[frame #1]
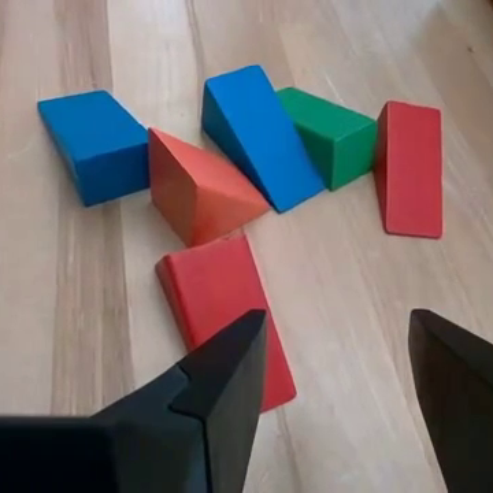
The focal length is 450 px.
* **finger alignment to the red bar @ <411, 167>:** Right: 4.2 cm; up: 1.8 cm
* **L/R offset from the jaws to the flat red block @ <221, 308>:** Left: 3.5 cm
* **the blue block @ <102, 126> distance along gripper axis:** 8.1 cm
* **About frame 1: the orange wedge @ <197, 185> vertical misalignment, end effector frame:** Up: 2.4 cm
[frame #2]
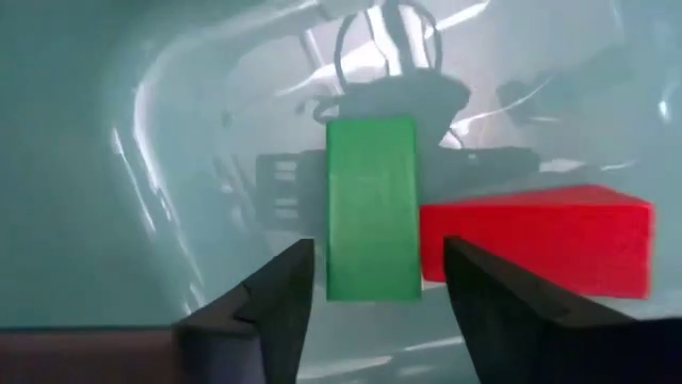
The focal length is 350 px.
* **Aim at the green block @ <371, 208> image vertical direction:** Up
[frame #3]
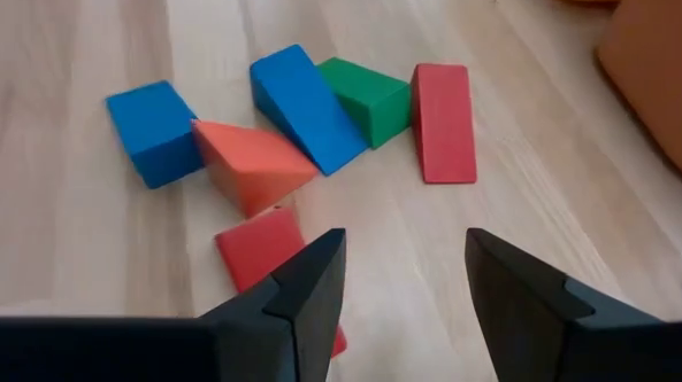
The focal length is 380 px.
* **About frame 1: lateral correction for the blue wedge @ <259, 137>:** Left
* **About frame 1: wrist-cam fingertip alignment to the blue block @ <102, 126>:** Left: 8.6 cm; up: 4.0 cm
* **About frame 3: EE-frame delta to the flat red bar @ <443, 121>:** Right: 2.6 cm; up: 1.5 cm; forward: 9.6 cm
